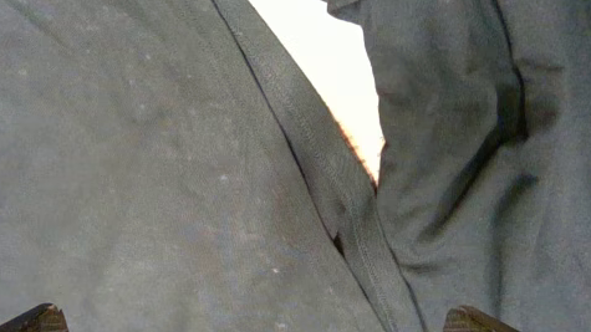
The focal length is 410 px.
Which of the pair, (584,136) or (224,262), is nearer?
(584,136)

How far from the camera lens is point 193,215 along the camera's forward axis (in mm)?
266

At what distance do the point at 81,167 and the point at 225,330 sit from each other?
0.16m

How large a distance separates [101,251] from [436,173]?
23.8 cm

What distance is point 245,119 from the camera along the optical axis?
241mm

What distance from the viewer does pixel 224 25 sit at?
8.87 inches

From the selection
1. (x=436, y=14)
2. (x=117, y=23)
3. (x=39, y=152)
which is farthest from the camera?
(x=39, y=152)

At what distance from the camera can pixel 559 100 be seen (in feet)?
0.65

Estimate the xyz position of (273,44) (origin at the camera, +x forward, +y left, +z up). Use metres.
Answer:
(0.224, 0.013, 0.067)

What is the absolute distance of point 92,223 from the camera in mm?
282

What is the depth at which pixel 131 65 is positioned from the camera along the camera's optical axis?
24.1cm

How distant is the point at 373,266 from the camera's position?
255mm

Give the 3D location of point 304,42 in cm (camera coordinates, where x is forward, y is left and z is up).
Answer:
(22.2, -0.4, 6.6)

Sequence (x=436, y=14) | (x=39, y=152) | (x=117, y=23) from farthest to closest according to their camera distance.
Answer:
(x=39, y=152), (x=117, y=23), (x=436, y=14)

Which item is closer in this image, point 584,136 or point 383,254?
point 584,136

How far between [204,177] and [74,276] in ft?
0.49

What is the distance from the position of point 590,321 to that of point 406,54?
185mm

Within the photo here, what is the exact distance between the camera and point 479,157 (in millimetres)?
219

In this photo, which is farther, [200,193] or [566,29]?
[200,193]

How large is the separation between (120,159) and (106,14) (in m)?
0.09

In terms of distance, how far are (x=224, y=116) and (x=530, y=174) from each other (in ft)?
0.54

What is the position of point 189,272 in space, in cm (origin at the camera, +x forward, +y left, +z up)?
(28.1, 7.6, -7.7)

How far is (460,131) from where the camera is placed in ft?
0.71
